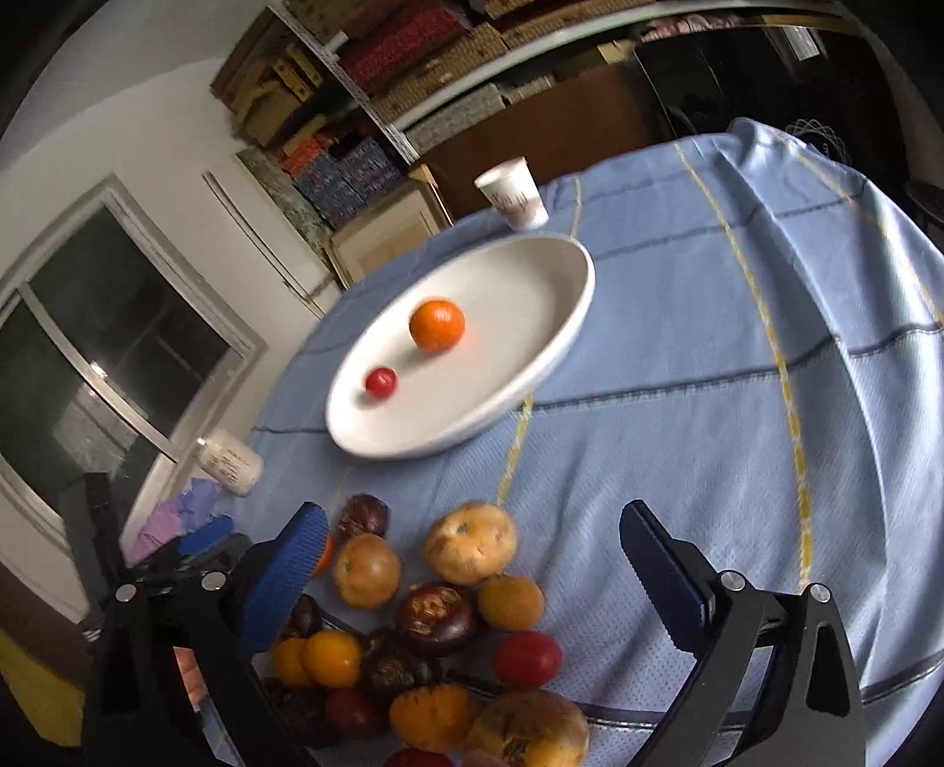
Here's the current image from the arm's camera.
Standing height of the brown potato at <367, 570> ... 3.2 cm.
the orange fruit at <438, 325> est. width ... 4.7 cm.
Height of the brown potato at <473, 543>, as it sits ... 3.0 cm.
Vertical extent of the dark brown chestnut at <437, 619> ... 3.0 cm.
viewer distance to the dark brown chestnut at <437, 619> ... 14.0 cm.
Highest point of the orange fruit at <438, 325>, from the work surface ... 5.0 cm.
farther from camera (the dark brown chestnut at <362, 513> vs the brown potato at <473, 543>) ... The dark brown chestnut.
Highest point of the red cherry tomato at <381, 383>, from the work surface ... 3.3 cm.
